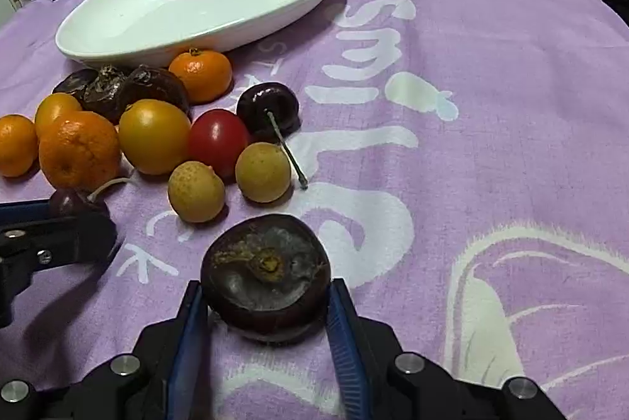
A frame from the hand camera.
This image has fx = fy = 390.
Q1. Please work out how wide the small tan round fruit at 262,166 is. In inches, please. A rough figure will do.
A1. 1in.

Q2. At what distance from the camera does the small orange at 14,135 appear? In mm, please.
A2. 203mm.

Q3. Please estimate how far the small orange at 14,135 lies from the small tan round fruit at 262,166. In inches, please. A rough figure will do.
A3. 6in.

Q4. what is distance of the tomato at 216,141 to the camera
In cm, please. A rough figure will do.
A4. 17cm.

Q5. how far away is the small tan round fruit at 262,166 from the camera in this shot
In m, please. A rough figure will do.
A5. 0.16m.

